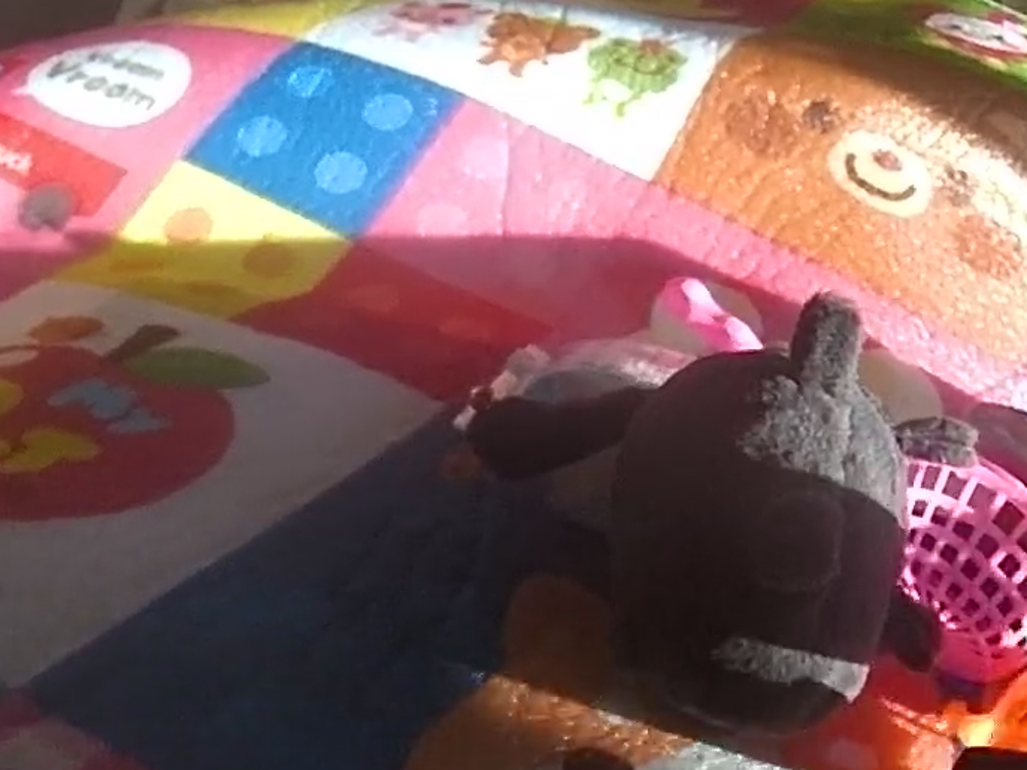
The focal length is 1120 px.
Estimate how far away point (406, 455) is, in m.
0.347
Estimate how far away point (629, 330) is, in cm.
46.1
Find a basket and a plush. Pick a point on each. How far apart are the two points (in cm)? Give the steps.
Basket: pixel (1011, 587), depth ≈ 25.1 cm
Plush: pixel (762, 473), depth ≈ 22.2 cm
Difference across the image ≈ 8.4 cm
Depth difference = 25.1 - 22.2 = 2.9 cm
Distance = √(difference across the image² + depth difference²) = √(8.4² + 2.9²) = 8.9 cm
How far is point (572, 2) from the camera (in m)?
0.587
